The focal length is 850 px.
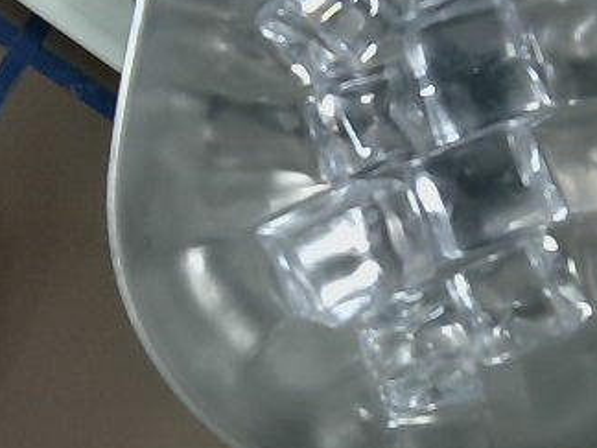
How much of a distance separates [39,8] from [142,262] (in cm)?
25.6

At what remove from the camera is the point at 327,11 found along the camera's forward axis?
0.134 m

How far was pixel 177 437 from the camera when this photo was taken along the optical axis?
359 millimetres

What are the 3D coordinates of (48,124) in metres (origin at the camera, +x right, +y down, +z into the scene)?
(-0.102, -0.040, 0.358)

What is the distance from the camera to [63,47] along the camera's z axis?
35.6 centimetres

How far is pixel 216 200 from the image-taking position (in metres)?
0.126

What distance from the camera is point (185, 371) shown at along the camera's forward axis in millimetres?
113

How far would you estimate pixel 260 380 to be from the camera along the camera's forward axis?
0.366 feet

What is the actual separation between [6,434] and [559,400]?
0.307m

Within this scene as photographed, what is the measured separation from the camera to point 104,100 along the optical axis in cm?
35.6

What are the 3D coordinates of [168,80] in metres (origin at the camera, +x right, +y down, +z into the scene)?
(-0.019, -0.021, 0.129)

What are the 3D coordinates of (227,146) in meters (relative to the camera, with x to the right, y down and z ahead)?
(-0.010, -0.011, 0.129)

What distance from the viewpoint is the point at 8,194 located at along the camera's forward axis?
0.360 m

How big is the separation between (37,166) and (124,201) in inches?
9.82

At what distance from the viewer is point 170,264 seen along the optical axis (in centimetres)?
12.2

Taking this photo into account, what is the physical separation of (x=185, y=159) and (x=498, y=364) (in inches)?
2.11
